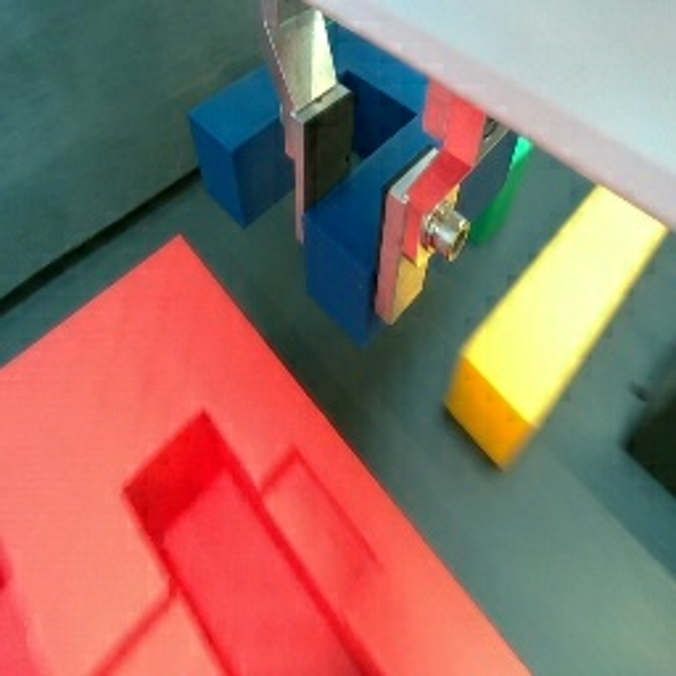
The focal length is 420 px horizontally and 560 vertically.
Prompt: For this image, determine the depth of the point at <407, 360>. Give it in meters.
Response: 0.227

Prompt: i need the depth for the point at <542, 444>
Give it in meters.
Response: 0.206

Prompt: Report the depth value at the point at <172, 43>. Give it in meters.
Response: 0.267

Prompt: Distance, the point at <172, 43> to the point at <407, 360> (meters)?
Response: 0.215

Prompt: Tell me how far into the scene the point at <368, 429> sits, measured from the camera. Give it in meters.
Response: 0.208

Prompt: hey which is further back, the point at <167, 339> or the point at <455, 473>
Response: point at <455, 473>

